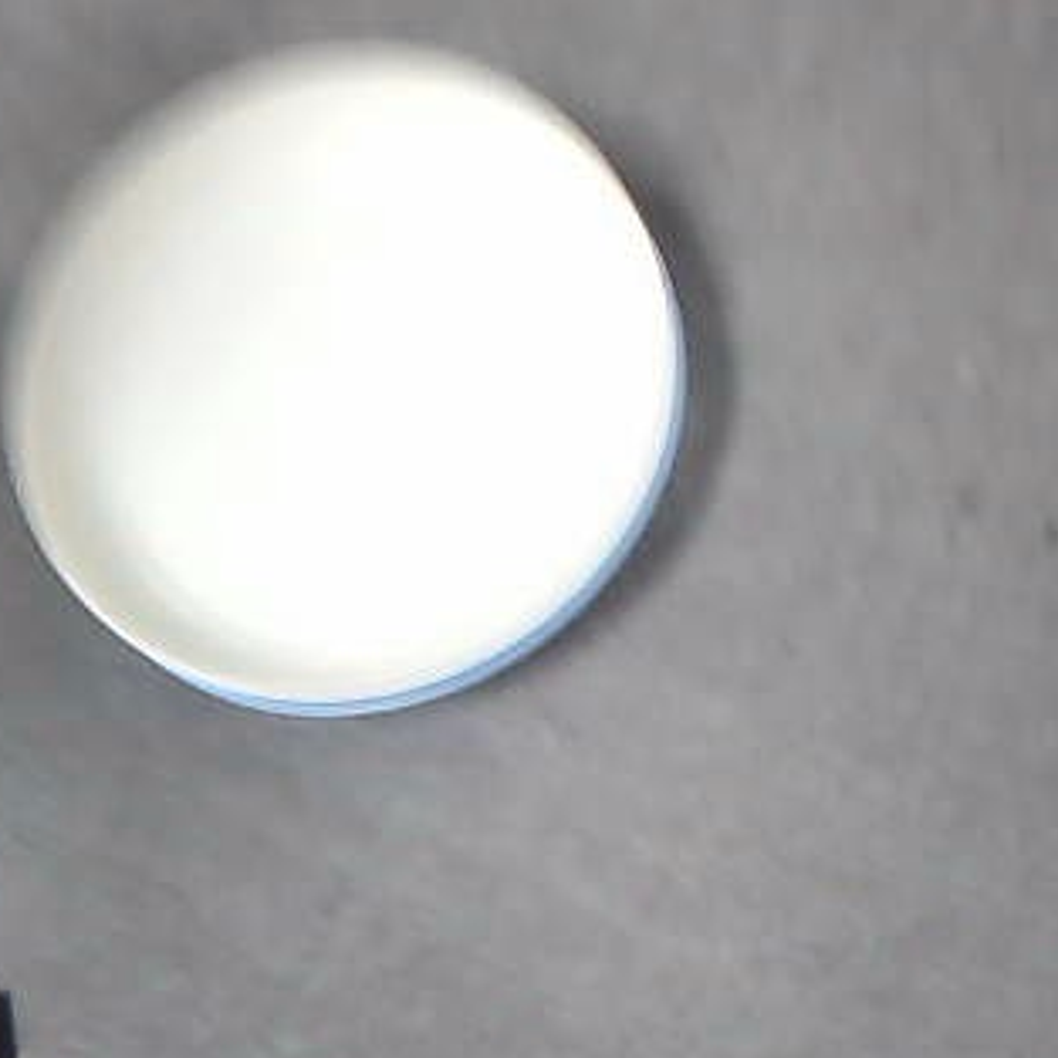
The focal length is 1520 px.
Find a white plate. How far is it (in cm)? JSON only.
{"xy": [343, 363], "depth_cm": 48.4}
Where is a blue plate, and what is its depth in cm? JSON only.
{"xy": [579, 603], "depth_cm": 43.0}
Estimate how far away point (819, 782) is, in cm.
41.6
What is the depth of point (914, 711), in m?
0.42
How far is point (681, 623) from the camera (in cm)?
44.0
